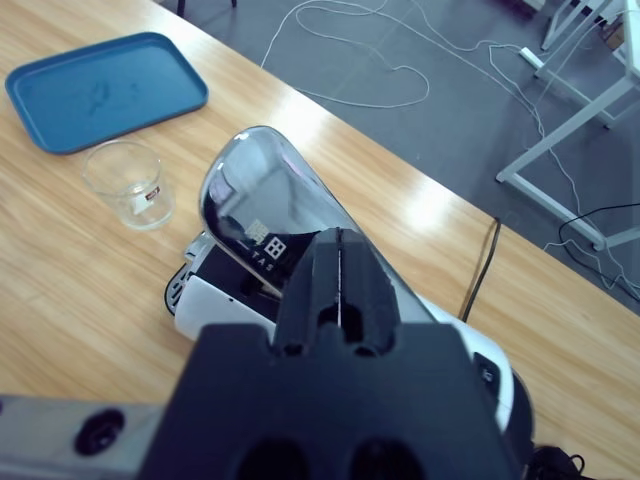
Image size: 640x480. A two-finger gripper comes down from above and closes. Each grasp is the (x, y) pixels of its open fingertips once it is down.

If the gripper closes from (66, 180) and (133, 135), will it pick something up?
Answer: No

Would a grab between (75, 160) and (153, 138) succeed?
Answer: No

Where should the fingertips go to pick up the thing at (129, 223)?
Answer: [[87, 198], [171, 168]]

